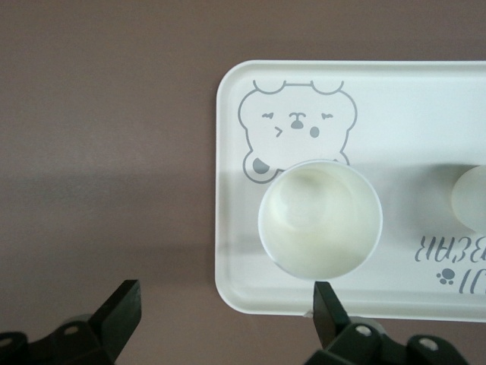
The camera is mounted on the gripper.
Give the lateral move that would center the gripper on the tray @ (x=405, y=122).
Looks like 150 mm right.
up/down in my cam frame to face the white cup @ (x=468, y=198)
Up, toward the white cup @ (x=468, y=198).
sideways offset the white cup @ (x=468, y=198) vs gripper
About 189 mm right, I think.
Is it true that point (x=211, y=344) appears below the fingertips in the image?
Yes.
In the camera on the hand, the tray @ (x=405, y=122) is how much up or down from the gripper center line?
Should be 109 mm up.
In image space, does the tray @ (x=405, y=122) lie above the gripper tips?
Yes.
